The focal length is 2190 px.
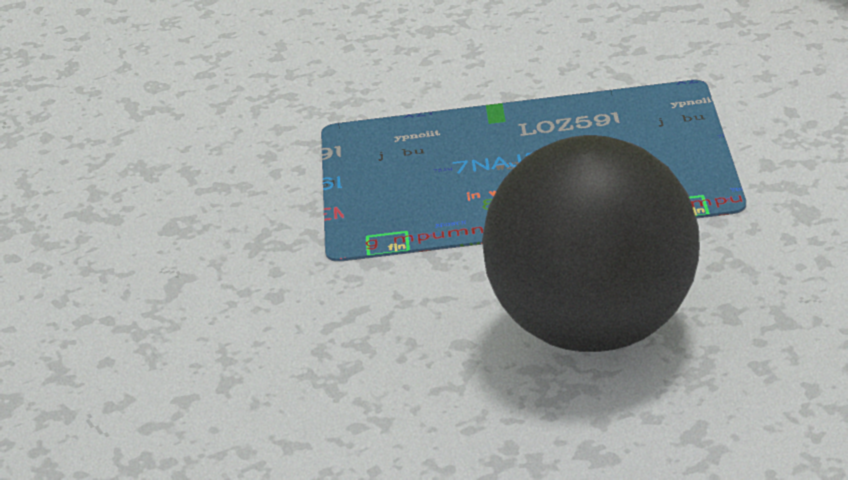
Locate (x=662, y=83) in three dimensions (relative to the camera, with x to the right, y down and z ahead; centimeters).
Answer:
(5.3, -3.5, 48.5)

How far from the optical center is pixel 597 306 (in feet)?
1.26

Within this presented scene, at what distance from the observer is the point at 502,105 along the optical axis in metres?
0.48

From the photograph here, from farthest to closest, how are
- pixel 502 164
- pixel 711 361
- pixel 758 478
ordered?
pixel 502 164 → pixel 711 361 → pixel 758 478

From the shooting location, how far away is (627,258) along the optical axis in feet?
1.25

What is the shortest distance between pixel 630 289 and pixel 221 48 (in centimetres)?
17.1

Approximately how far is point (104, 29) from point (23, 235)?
9.1cm

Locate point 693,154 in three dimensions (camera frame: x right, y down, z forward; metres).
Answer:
(0.057, -0.018, 0.459)

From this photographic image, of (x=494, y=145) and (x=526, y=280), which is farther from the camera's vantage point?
(x=494, y=145)

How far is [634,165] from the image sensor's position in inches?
15.31

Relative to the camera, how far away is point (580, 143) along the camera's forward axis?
39.3 cm

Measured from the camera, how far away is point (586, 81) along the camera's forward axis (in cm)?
49.1

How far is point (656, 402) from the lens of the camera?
393 mm

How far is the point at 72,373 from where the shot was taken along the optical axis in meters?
0.42

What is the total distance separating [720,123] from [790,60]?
0.03 m

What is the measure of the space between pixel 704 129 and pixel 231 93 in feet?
0.36

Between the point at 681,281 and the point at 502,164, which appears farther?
the point at 502,164
